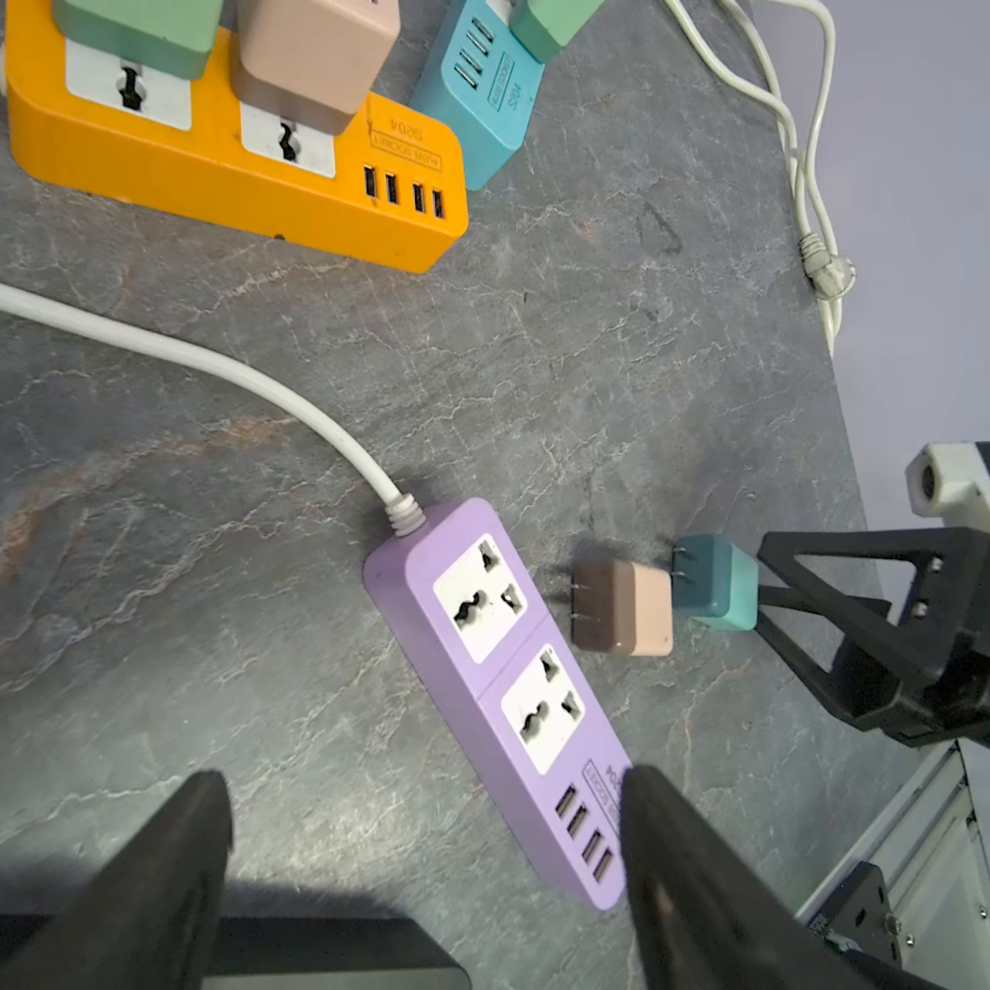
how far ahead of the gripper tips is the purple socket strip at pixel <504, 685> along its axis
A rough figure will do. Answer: 93 mm
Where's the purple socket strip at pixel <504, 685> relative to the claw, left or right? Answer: right
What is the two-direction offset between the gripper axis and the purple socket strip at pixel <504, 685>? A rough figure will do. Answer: right by 36 mm / down by 68 mm
